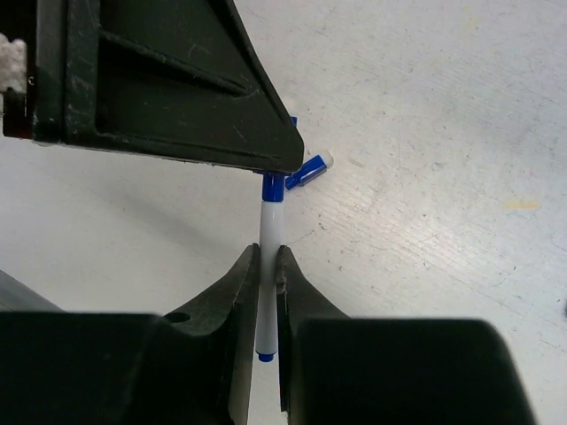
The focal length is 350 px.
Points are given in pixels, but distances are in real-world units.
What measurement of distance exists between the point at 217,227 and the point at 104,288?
10.4cm

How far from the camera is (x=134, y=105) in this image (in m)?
0.09

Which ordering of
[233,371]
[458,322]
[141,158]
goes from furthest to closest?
[141,158] → [233,371] → [458,322]

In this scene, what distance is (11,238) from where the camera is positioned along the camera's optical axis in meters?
0.29

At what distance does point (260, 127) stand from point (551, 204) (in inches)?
9.22

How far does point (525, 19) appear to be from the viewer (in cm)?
25.6

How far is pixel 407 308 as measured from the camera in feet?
0.81

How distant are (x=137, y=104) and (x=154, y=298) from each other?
0.21 metres

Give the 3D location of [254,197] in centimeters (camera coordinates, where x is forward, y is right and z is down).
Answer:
(26.6, -2.2, -1.5)

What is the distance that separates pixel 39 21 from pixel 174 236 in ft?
0.71

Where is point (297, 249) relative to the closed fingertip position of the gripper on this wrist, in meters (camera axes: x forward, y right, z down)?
(0.110, 0.016, 0.007)

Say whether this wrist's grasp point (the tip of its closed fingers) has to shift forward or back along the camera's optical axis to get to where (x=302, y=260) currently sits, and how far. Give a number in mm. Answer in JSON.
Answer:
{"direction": "forward", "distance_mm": 109}

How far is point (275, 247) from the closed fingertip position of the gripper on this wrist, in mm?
14

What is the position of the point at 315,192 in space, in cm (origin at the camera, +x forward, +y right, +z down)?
(26.1, 2.4, -1.9)

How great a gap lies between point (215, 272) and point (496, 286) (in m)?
0.20

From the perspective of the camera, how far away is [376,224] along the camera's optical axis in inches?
10.01

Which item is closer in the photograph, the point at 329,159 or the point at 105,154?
the point at 329,159

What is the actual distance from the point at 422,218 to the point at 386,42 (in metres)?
0.14

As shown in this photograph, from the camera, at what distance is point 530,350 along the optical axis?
23.5cm

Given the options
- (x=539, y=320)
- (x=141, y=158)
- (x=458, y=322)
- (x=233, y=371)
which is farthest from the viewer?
(x=141, y=158)

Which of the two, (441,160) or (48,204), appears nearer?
(441,160)

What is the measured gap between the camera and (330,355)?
3.2 cm

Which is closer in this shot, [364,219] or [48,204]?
[364,219]

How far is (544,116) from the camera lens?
24.8cm

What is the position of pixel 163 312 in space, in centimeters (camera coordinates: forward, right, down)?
(26.7, -9.3, 7.3)

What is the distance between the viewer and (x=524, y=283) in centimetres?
23.9

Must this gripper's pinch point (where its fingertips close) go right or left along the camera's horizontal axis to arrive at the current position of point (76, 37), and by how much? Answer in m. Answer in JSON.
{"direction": "left", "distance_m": 0.035}
